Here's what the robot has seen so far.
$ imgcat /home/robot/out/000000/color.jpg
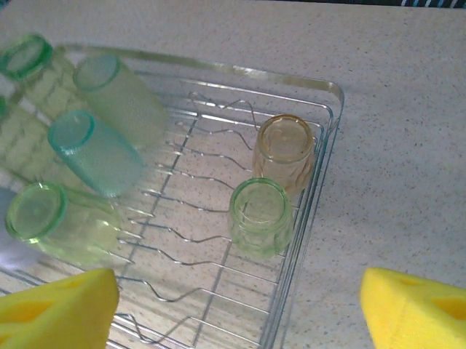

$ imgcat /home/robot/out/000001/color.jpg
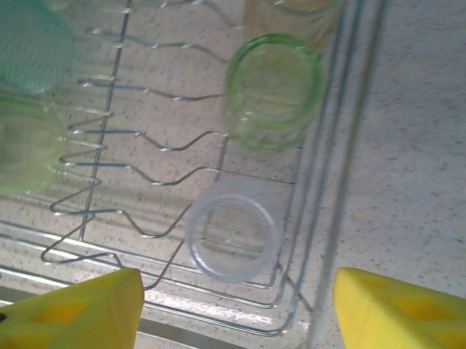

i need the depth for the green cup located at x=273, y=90 Approx. 15.8 centimetres
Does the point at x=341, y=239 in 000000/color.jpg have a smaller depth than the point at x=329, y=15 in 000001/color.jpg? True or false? False
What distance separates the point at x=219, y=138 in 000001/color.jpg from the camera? Approx. 26.6 centimetres
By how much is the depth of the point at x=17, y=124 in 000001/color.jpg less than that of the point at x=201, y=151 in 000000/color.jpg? 20.5 centimetres
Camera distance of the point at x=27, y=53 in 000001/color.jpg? Approx. 21.1 centimetres
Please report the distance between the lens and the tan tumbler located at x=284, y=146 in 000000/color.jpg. Approx. 28.4 centimetres
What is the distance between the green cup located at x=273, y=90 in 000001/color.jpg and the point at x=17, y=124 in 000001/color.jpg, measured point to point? Approx. 19.2 centimetres
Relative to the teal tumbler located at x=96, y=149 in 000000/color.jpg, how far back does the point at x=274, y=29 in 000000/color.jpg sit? Approx. 20.0 centimetres
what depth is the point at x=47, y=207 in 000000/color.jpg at Approx. 27.7 centimetres
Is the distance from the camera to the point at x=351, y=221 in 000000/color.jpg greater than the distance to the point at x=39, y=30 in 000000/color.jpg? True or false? False
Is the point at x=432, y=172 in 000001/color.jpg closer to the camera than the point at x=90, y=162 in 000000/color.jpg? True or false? True
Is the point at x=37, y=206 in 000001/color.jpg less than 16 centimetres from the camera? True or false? False
